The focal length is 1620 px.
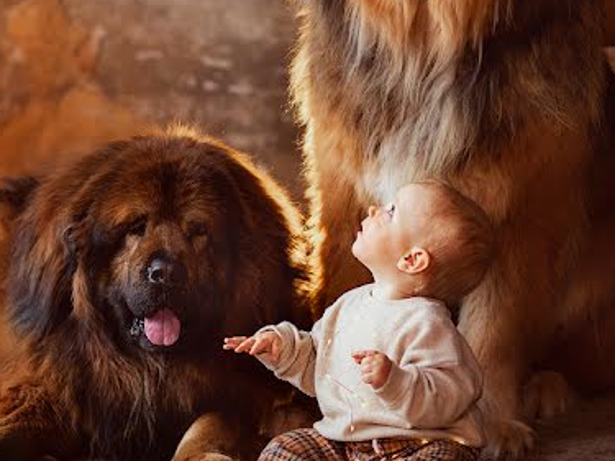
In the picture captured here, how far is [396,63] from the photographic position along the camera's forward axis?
2966mm

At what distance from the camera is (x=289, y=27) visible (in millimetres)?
5084

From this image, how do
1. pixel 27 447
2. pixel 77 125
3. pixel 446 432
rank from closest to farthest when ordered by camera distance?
pixel 27 447 → pixel 446 432 → pixel 77 125

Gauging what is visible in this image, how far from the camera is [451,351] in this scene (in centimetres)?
245

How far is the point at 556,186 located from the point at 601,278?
27cm

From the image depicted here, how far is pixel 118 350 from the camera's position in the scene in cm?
270

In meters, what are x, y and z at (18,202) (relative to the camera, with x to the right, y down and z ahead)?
(-0.55, -0.05, 3.06)

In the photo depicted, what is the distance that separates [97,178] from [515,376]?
0.83 m

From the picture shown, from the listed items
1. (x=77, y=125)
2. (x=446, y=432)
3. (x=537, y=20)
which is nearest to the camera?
(x=446, y=432)

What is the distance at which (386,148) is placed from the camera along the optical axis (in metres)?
2.93

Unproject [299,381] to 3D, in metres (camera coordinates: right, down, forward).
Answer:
(-0.01, 0.24, 2.56)

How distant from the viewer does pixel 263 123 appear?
513 cm

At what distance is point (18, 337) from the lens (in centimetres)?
279

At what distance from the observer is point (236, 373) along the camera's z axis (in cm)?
277

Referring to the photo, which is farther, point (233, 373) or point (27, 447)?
point (233, 373)

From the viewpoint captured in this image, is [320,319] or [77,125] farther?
[77,125]

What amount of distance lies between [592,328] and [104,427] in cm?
100

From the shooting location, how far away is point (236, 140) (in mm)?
5137

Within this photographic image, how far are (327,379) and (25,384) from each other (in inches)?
21.6

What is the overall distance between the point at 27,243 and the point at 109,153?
21cm

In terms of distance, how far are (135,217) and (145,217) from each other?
2cm

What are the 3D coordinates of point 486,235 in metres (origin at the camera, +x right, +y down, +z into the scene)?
(0.28, 0.01, 2.52)
